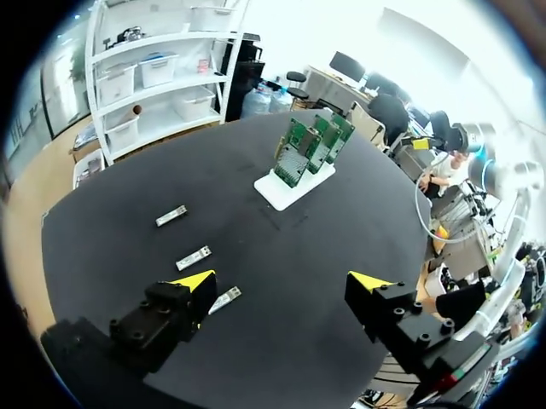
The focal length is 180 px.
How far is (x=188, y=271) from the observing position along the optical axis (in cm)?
22.4

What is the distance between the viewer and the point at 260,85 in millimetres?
1579

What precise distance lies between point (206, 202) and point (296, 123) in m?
0.20

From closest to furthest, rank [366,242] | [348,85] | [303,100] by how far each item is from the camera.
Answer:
1. [366,242]
2. [348,85]
3. [303,100]

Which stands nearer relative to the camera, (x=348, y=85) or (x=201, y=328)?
(x=201, y=328)

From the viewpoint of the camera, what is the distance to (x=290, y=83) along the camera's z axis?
7.327ft

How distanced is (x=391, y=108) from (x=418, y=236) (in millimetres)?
1622

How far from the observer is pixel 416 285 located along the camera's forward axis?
1.100 feet

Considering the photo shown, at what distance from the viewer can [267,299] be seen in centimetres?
23.9

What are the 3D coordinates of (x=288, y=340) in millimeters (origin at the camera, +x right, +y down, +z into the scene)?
(11, 192, 209)

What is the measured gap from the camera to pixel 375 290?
71 millimetres

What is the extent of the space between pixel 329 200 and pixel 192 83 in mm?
1353

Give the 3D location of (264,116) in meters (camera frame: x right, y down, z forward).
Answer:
(-0.057, -0.305, 0.539)

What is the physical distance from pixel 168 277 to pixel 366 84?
312.8 centimetres

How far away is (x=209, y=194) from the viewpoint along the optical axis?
12.19 inches

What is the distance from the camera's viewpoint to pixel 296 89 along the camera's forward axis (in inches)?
80.88

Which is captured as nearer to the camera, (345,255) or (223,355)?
(223,355)

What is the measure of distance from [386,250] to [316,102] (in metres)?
2.73

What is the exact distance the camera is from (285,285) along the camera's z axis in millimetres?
260

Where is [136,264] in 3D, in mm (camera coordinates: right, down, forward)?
(-218, 85, 196)

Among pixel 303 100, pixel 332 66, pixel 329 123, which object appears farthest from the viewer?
pixel 303 100

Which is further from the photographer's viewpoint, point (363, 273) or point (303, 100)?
point (303, 100)

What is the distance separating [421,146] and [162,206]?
0.56 meters
